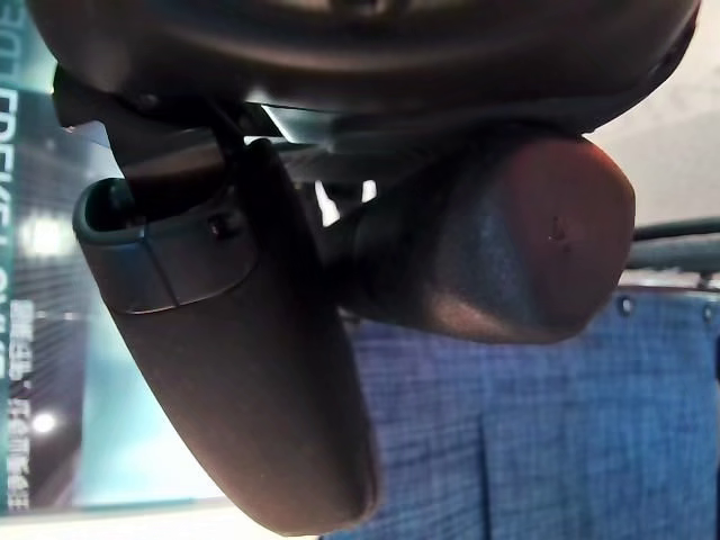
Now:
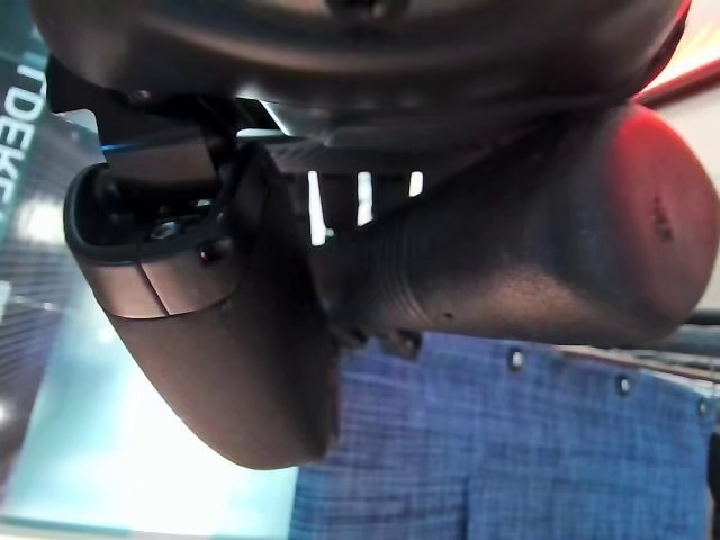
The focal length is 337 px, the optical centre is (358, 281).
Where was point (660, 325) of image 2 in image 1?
[572, 333]
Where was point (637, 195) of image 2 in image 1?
[538, 218]
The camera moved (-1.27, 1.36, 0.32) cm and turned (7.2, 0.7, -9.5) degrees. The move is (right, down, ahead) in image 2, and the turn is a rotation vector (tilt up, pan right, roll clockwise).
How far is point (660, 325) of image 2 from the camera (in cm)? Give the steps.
Same point in image 1: (572, 333)
Lens distortion: small
Corrected for the turn = (572, 333) rotated by (-7.2, -0.7, 9.5) degrees = (558, 412)
Parallax in x = 558 - 660 = -102 px
Pixels from centre = 558 - 358 = 200 px
Depth = (focal length * move right - pixels from centre * move ahead) / parallax = (337 * (-1.27) - 200 * 0.32) / (-102) = (-427.99 - 64) / (-102) = -491.99 / (-102) = 4.8 cm
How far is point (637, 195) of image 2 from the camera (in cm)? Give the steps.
Same point in image 1: (538, 218)
Lens distortion: small
Corrected for the turn = (538, 218) rotated by (-7.2, -0.7, 9.5) degrees = (535, 291)
Parallax in x = 535 - 637 = -102 px
Pixels from centre = 535 - 358 = 177 px
Depth = (focal length * move right - pixels from centre * move ahead) / parallax = (337 * (-1.27) - 177 * 0.32) / (-102) = (-427.99 - 56.64) / (-102) = -484.63 / (-102) = 4.8 cm
